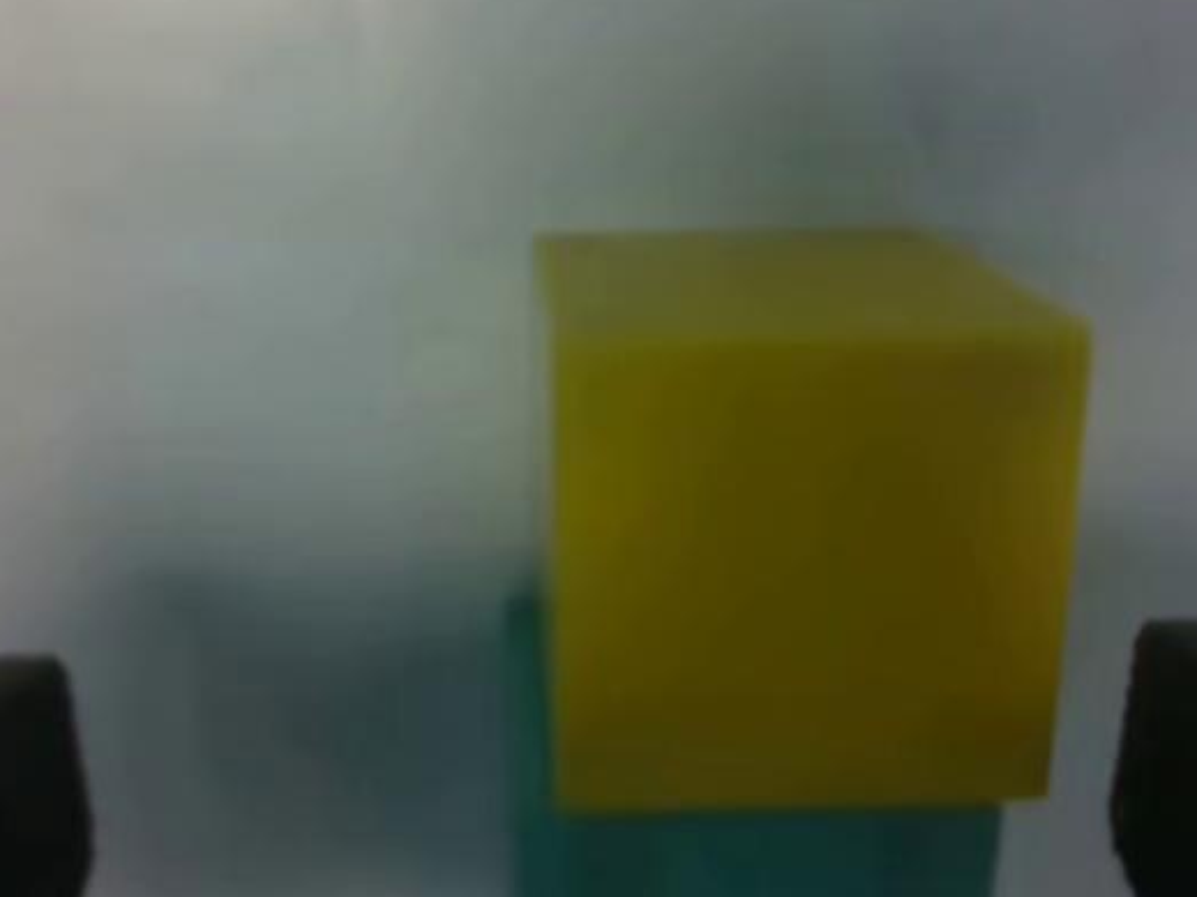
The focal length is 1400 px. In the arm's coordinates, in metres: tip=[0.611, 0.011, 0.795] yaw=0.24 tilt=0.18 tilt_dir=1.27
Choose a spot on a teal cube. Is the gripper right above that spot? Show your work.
Teal cube: at (764, 854)
Spot straight below the gripper: (566, 704)
Gap right in the picture ≈ 0.014 m
Gap up in the picture ≈ -0.009 m
Picture right, in the arm's axes = (cos(yaw), sin(yaw)) = (cos(0.24), sin(0.24)) = (0.971, 0.238)
Picture up, in the arm's axes = (-sin(yaw), cos(yaw)) = (-0.238, 0.971)
Move = gap right × picture right + gap up × picture up = 0.014 × (0.971, 0.238) + (-0.009) × (-0.238, 0.971) = (0.016, -0.005) m
Goal = tip + move = (0.611, 0.011) + (0.016, -0.005) = (0.627, 0.006) m
Distance to move = √(0.016² + (-0.005)²) = 0.017 m
Lined up (within 0.02 m)? 0.017 < 0.02, so yes
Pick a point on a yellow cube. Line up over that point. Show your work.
Yellow cube: at (799, 515)
Spot straight below the gripper: (566, 704)
Gap right in the picture ≈ 0.015 m
Gap up in the picture ≈ 0.022 m
Picture right, in the arm's axes = (cos(yaw), sin(yaw)) = (cos(0.24), sin(0.24)) = (0.971, 0.238)
Picture up, in the arm's axes = (-sin(yaw), cos(yaw)) = (-0.238, 0.971)
Move = gap right × picture right + gap up × picture up = 0.015 × (0.971, 0.238) + 0.022 × (-0.238, 0.971) = (0.009, 0.025) m
Goal = tip + move = (0.611, 0.011) + (0.009, 0.025) = (0.620, 0.036) m
Distance to move = √(0.009² + 0.025²) = 0.027 m
Lined up before moving (within 0.02 m)? 0.027 ≥ 0.02, so no
